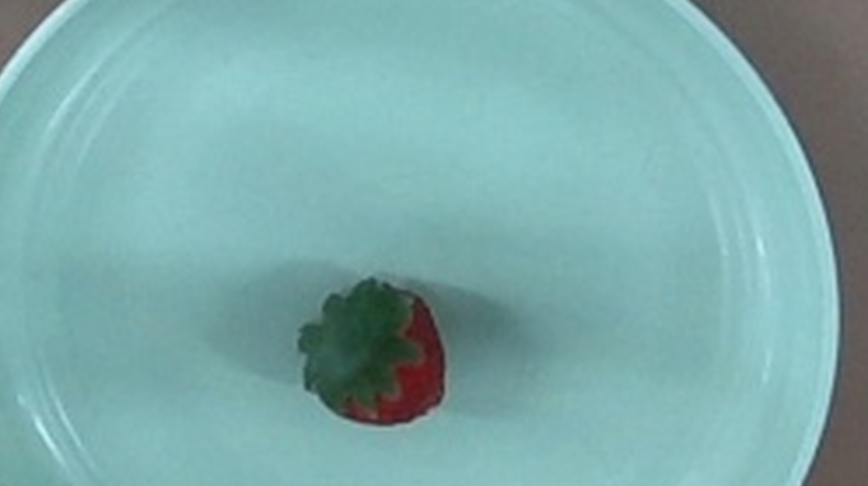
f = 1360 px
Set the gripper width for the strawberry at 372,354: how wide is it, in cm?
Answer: 3.1 centimetres
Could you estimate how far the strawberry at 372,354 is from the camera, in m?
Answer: 0.292 metres
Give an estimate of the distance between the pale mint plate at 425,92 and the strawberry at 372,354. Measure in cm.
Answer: 5.8 centimetres
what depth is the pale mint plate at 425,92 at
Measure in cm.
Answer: 30.1 centimetres
